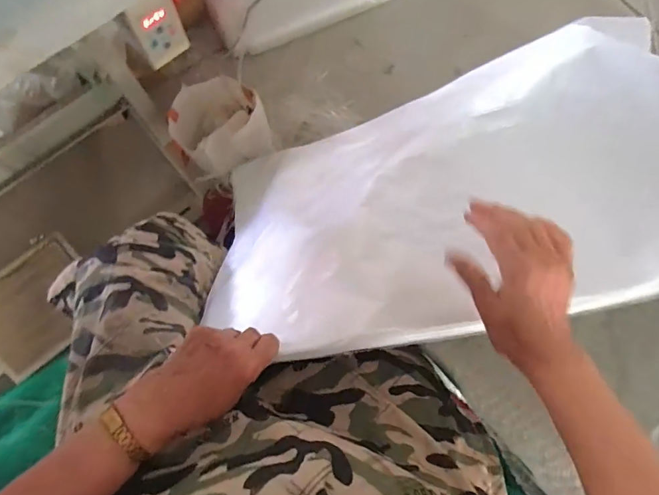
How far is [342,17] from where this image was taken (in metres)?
1.123

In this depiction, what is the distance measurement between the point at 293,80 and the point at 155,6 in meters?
0.637

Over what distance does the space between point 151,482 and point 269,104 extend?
33.56 inches

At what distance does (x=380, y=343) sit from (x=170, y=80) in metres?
0.939

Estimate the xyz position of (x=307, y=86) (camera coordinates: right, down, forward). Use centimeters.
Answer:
(-5.8, -41.2, 104.9)

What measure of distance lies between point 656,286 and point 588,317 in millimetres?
82

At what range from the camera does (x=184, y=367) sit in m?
0.359

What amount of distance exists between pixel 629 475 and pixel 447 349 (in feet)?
0.646

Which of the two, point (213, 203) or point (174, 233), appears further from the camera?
point (213, 203)

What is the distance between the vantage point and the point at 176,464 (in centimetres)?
35.9

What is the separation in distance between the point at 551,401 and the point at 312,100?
87.9 centimetres

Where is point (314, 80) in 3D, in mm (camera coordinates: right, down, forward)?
(-41, -432, 1061)

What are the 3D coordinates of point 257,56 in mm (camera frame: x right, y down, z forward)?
(-191, -505, 1073)

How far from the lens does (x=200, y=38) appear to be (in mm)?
1068

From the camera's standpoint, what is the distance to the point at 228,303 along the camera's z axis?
534mm

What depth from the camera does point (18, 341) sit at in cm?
88.1

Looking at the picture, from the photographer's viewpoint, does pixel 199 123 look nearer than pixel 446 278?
No

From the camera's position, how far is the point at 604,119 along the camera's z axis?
53.5 cm

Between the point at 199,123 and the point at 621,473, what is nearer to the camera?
the point at 621,473

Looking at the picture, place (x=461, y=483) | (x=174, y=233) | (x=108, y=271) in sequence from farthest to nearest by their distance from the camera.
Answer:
1. (x=174, y=233)
2. (x=108, y=271)
3. (x=461, y=483)

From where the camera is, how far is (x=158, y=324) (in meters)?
0.473

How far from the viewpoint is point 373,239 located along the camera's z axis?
48.1 centimetres

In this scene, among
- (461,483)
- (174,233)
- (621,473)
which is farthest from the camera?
(174,233)
